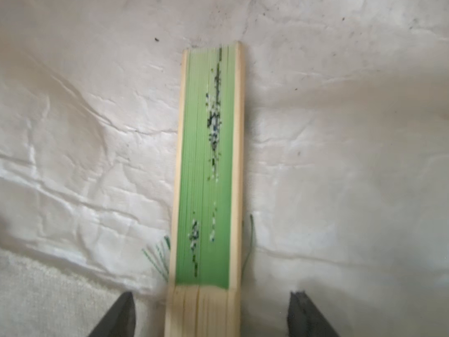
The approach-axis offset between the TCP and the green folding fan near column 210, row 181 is 34mm.
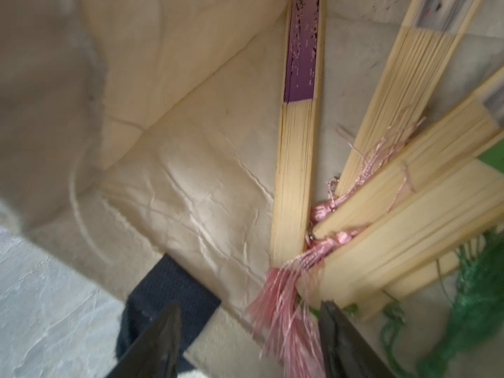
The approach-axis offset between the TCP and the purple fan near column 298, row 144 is 93mm.
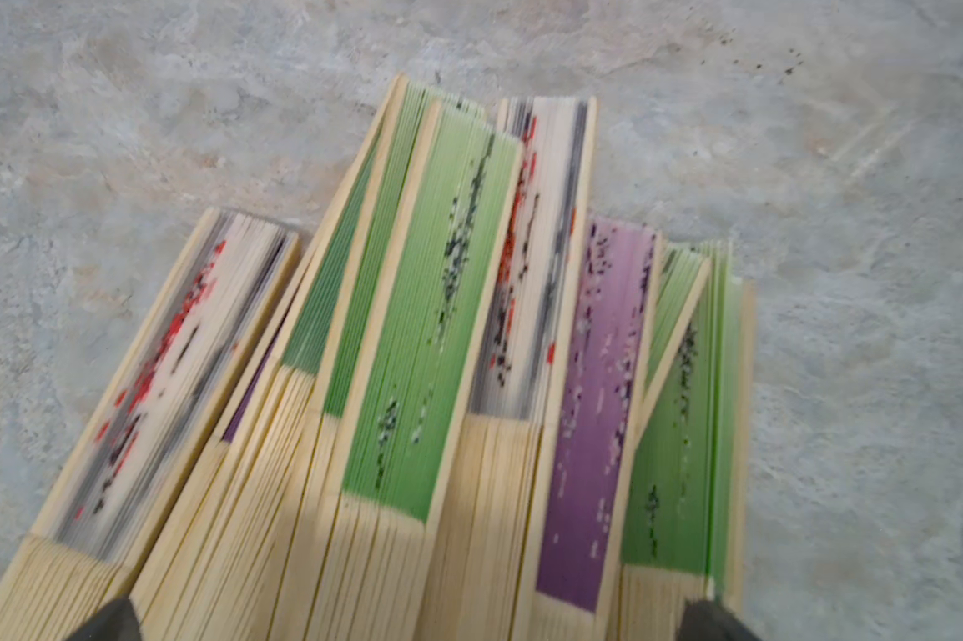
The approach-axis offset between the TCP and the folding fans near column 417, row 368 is 58mm.
